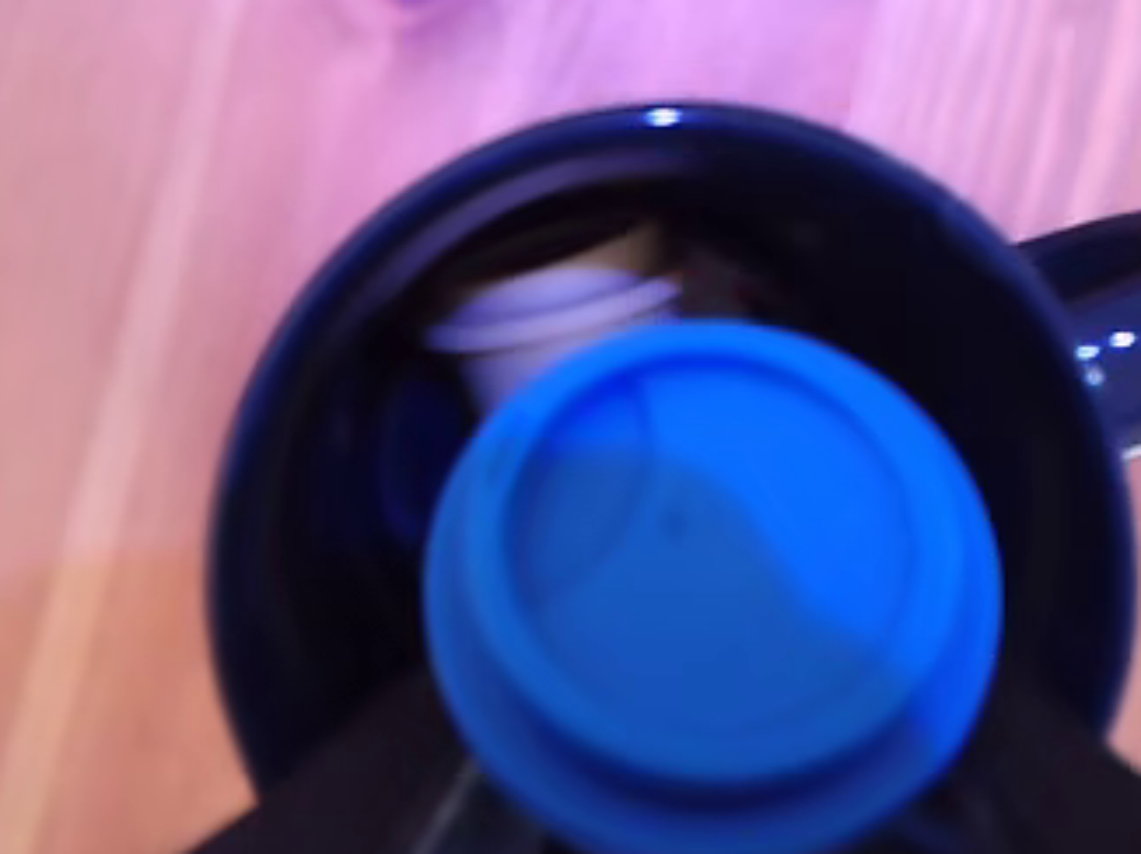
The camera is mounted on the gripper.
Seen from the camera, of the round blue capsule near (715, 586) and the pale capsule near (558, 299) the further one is the pale capsule.
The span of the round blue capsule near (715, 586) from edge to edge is 3.6 centimetres.
